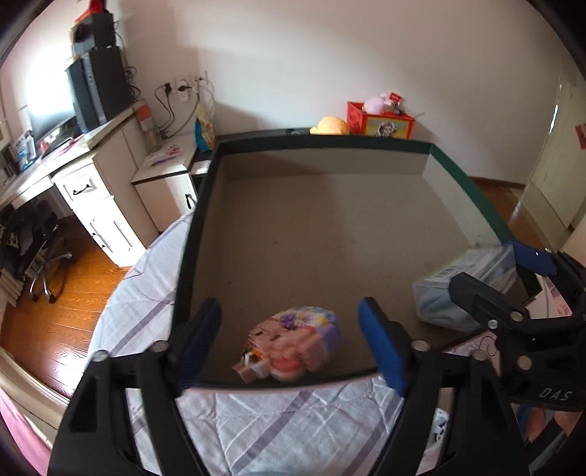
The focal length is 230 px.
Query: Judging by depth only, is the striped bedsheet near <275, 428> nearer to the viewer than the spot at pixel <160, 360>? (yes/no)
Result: No
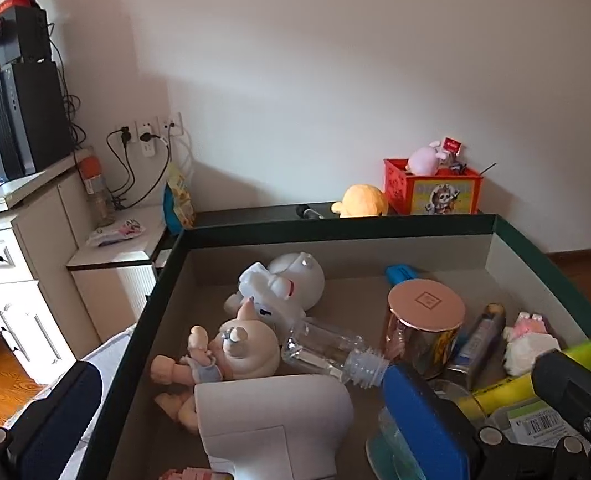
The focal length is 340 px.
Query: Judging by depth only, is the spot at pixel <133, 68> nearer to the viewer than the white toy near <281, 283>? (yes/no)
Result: No
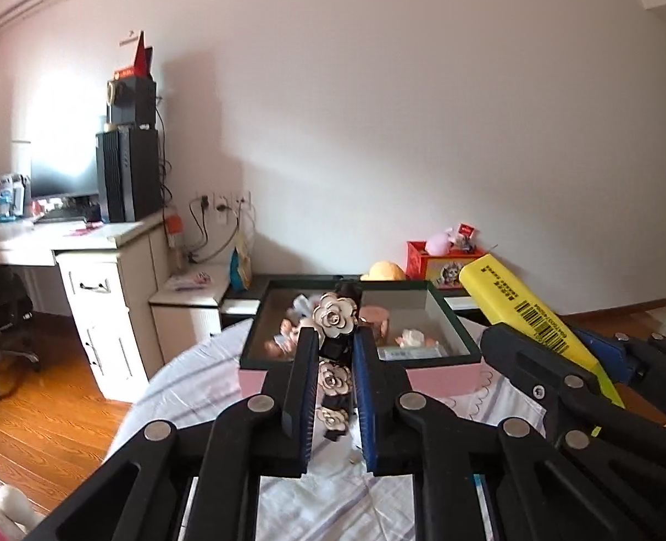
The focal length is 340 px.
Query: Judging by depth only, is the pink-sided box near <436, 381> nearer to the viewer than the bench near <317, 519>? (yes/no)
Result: No
